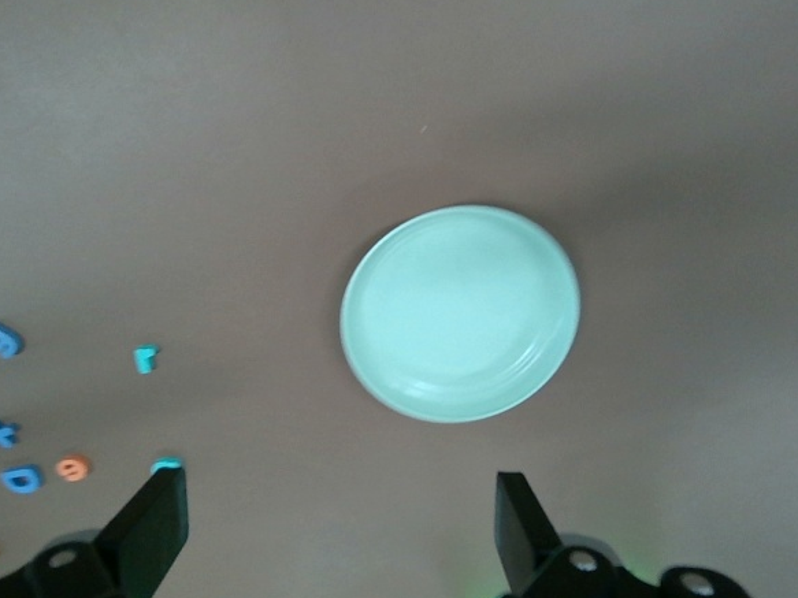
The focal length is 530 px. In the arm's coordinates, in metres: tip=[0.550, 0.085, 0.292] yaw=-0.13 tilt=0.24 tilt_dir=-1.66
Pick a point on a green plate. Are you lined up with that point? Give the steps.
Green plate: at (461, 303)
Where the gripper would land: (360, 239)
Offset right in the picture ≈ 0.087 m
Offset up in the picture ≈ -0.058 m
Picture right, in the arm's axes = (cos(yaw), sin(yaw)) = (cos(-0.13), sin(-0.13)) = (0.992, -0.130)
Picture up, in the arm's axes = (-sin(yaw), cos(yaw)) = (0.130, 0.992)
Move = offset right × picture right + offset up × picture up = 0.087 × (0.992, -0.130) + (-0.058) × (0.130, 0.992) = (0.079, -0.069) m
Goal = tip + move = (0.550, 0.085) + (0.079, -0.069) = (0.629, 0.016) m
Distance to move = √(0.079² + (-0.069)²) = 0.105 m
Lined up (within 0.02 m)? 0.105 ≥ 0.02, so no
